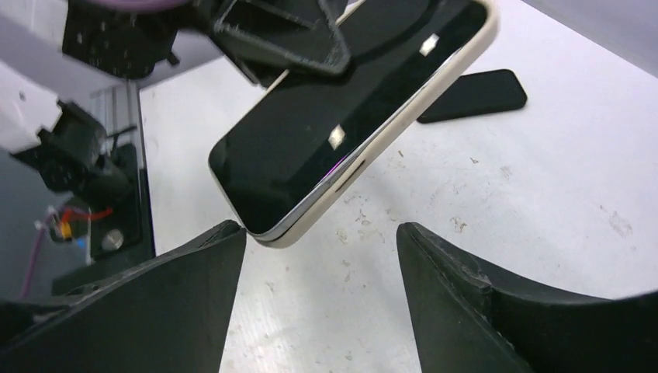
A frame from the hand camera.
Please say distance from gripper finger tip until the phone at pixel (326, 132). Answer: roughly 42 millimeters
